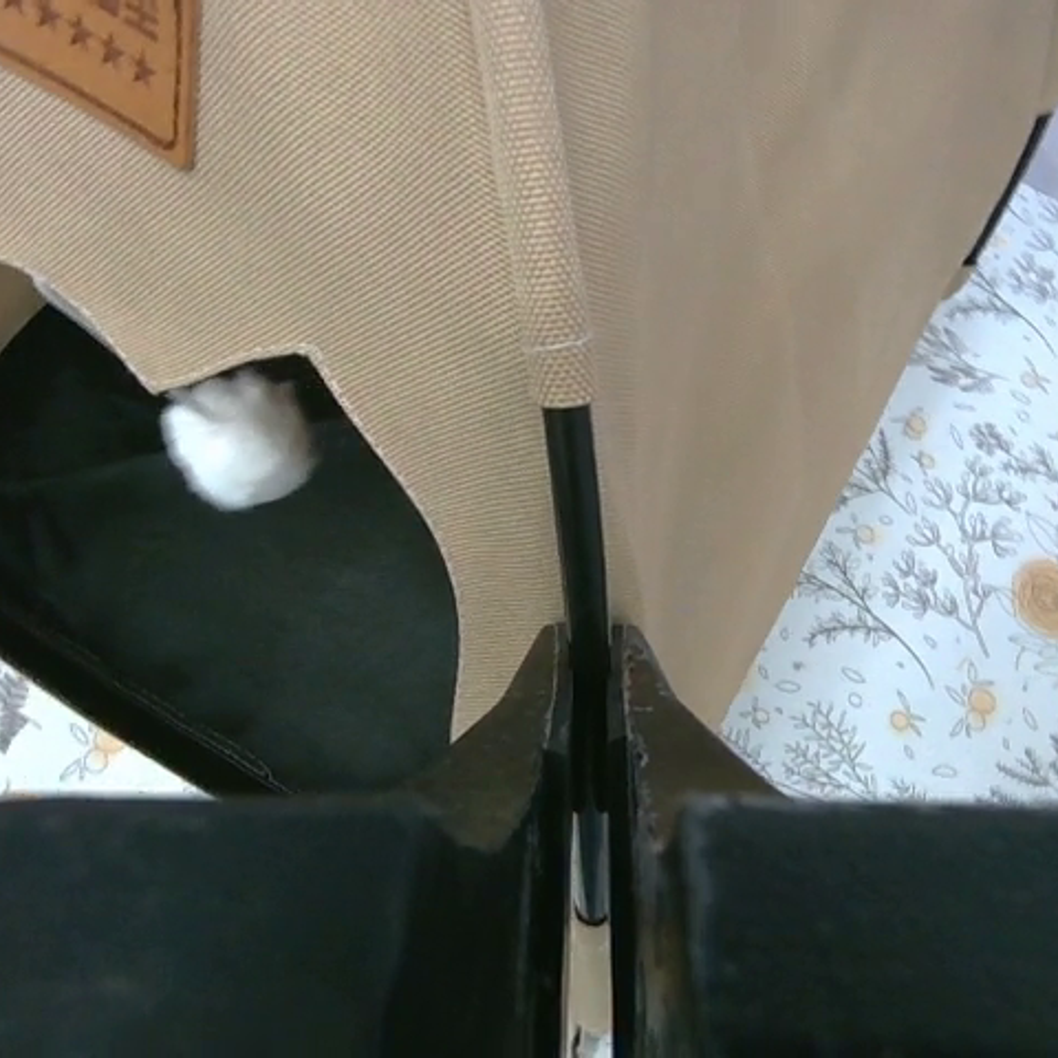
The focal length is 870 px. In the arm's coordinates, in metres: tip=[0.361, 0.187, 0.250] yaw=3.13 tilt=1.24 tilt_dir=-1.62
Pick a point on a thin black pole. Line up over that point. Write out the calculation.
Thin black pole: at (574, 510)
Going straight down, the gripper lands at: (587, 650)
Offset right in the picture ≈ -0.005 m
Offset up in the picture ≈ 0.012 m
Picture right, in the arm's axes = (cos(yaw), sin(yaw)) = (cos(3.13), sin(3.13)) = (-1.000, 0.012)
Picture up, in the arm's axes = (-sin(yaw), cos(yaw)) = (-0.012, -1.000)
Move = offset right * picture right + offset up * picture up = -0.005 * (-1.000, 0.012) + 0.012 * (-0.012, -1.000) = (0.005, -0.012) m
New position = tip + move = (0.361, 0.187) + (0.005, -0.012) = (0.366, 0.175) m
Distance to move = sqrt(0.005^2 + (-0.012)^2) = 0.013 m
Lined up before moving (within 0.02 m)? 0.013 < 0.02, so yes
